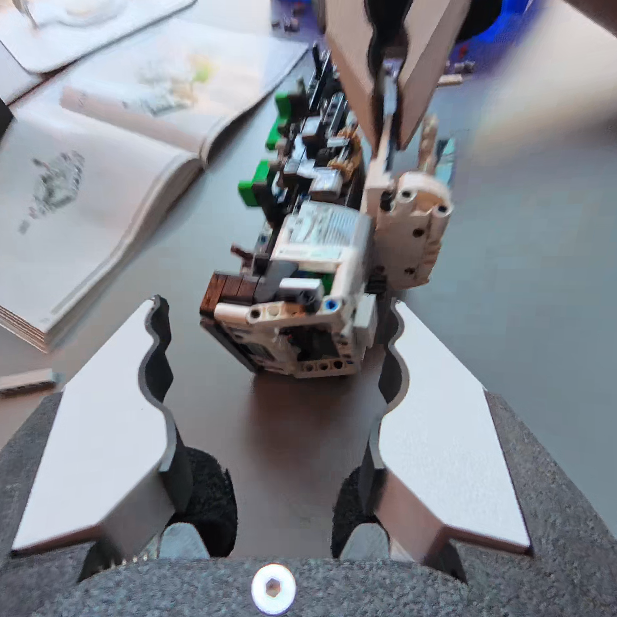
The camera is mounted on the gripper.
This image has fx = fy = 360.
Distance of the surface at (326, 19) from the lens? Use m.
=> Around 0.189 m.
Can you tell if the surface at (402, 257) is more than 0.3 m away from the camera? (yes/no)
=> No
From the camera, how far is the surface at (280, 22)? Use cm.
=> Around 42.6 cm.
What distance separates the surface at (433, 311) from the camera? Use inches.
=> It's 9.3 in away.
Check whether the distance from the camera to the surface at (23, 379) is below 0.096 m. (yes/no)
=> No
